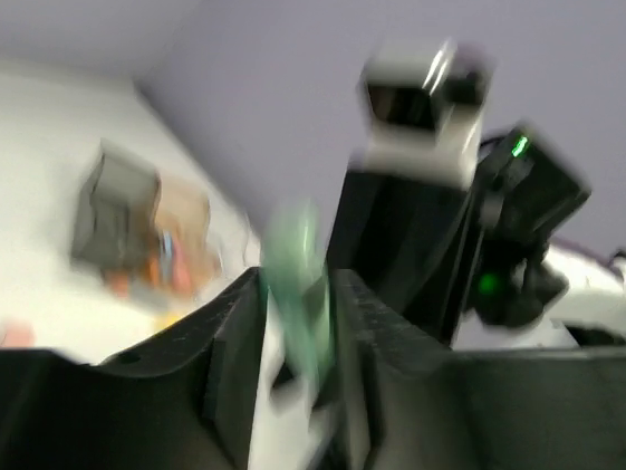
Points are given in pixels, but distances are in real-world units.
how far between pixel (231,24) and pixel (366,341)
Use a full sentence.
=> Pixel (231,24) and pixel (366,341) sit about 0.882 metres from each other.
In three-dimensional space, how far apart are pixel (437,325) and pixel (183,38)? Use a full sentence.
=> Pixel (183,38) lies at a distance from pixel (437,325) of about 0.866 metres.
Is the camera closer to pixel (366,341) than to pixel (437,325)?
=> Yes
How far is pixel (349,132) from where the picture was taken? Use a full sentence.
=> The distance from the camera to pixel (349,132) comes out to 0.791 metres.
Tell me the distance between the camera and pixel (183,38). Use a full sentence.
=> The estimated depth of pixel (183,38) from the camera is 0.880 metres.
Which is closest to the camera between pixel (231,24) and pixel (473,50)? Use a full sentence.
=> When pixel (231,24) and pixel (473,50) are compared by distance to the camera, the closer is pixel (473,50).
How far apart, point to point, are pixel (473,50) and pixel (349,132)? Use a full sentence.
=> The straight-line distance between pixel (473,50) and pixel (349,132) is 0.242 metres.
How far does pixel (359,209) lie from the point of view of this shot? Use a full sentence.
=> The image puts pixel (359,209) at a depth of 0.212 metres.
